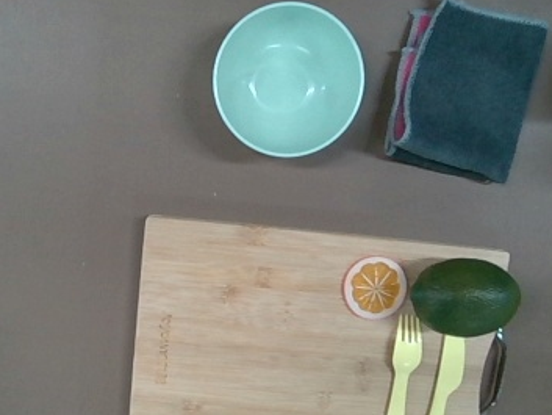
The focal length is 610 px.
Where in the image can you see the green bowl? Not visible? Then just say "can't see it". (291, 77)
Give a pixel on a cutting board, and its distance along the optical axis in inches. Not visible? Then just say "can't see it". (260, 350), 21.8in
Depth reading at the spot at (243, 90), in inches? 20.4
